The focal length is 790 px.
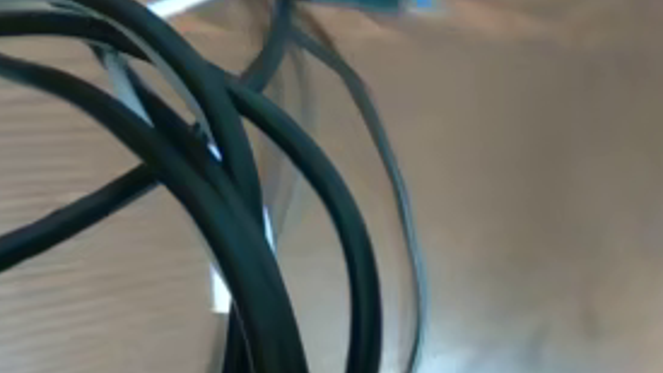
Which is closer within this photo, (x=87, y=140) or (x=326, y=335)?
(x=87, y=140)

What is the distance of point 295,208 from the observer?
12.73 inches

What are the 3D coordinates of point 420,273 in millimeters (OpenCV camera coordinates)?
(45, 44, 401)

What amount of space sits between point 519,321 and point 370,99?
0.718 ft

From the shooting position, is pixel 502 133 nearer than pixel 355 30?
No

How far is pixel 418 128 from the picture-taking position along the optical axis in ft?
1.226

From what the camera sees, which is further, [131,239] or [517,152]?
[517,152]

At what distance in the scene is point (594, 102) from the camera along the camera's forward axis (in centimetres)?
50.2

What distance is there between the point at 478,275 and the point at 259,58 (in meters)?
0.213

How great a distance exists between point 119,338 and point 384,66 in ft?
0.531

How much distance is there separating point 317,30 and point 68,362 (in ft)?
0.510

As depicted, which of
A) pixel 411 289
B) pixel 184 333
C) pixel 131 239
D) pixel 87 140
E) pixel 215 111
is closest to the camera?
pixel 215 111

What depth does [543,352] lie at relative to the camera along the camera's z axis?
52.9 centimetres

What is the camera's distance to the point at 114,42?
0.392 feet

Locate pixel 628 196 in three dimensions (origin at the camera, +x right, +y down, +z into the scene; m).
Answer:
(0.216, 0.007, 0.579)

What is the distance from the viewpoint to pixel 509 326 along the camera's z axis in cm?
48.5

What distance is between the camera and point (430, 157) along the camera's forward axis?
0.387 m

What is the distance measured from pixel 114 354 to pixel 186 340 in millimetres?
31

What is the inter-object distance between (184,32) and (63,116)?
0.052m

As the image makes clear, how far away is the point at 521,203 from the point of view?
46.2 cm

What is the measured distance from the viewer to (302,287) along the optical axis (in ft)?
1.109

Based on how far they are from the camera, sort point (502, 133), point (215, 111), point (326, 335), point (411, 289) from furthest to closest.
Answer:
point (502, 133) > point (411, 289) > point (326, 335) > point (215, 111)

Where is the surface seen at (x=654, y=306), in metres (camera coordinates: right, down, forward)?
(0.273, 0.102, 0.670)
